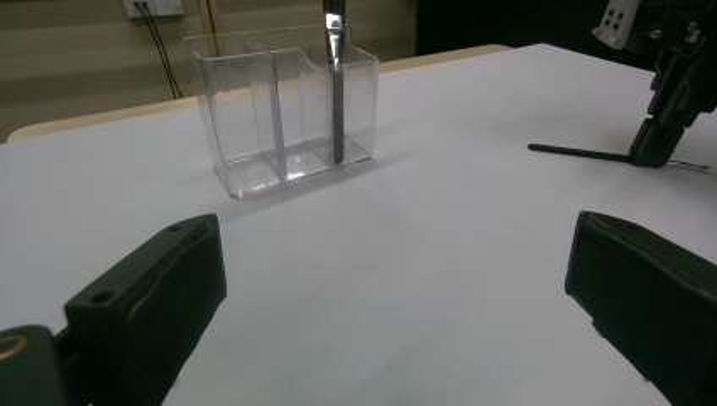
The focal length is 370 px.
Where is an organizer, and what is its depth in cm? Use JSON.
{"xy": [262, 71], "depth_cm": 23.1}
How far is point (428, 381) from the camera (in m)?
0.166
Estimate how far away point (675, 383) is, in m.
0.066
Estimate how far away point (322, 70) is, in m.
0.252
